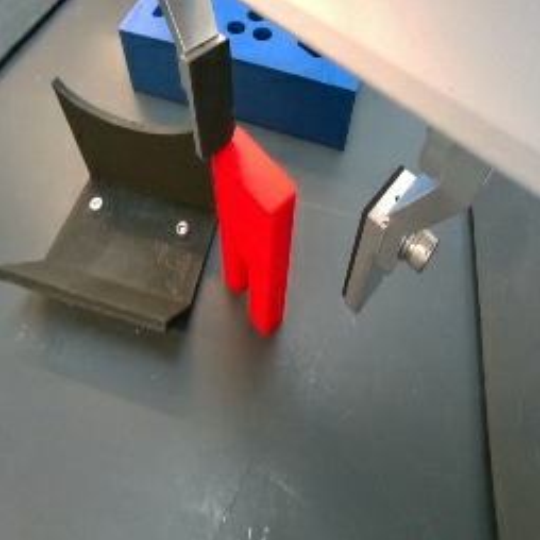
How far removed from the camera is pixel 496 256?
25.3 cm

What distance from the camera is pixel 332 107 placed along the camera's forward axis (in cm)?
29.5

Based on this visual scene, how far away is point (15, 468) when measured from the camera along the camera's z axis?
19.6 centimetres

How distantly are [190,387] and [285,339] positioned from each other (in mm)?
71

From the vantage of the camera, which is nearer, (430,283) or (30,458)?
(30,458)

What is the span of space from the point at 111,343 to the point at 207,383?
2.86 inches

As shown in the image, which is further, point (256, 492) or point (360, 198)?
point (360, 198)

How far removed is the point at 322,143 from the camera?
0.322 meters

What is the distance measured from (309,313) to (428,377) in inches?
3.46

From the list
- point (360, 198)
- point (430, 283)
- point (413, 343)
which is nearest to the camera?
point (413, 343)

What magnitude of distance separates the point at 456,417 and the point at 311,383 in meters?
0.096

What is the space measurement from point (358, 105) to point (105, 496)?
339 millimetres

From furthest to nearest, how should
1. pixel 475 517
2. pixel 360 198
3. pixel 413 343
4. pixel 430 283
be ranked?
pixel 360 198 > pixel 430 283 > pixel 413 343 > pixel 475 517

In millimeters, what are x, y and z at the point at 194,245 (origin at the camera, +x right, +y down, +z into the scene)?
(-60, -14, 260)

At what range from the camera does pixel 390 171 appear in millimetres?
311

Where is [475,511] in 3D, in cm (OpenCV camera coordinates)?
(12.2, 10.7, 19.7)

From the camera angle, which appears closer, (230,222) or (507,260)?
(230,222)

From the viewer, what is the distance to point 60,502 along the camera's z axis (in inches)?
7.45

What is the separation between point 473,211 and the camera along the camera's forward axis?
0.285 meters

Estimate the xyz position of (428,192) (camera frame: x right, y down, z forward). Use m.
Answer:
(0.045, -0.017, 0.095)

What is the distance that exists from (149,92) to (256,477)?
299mm

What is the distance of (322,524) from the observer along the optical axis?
19.1 centimetres

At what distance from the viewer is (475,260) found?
0.895 feet
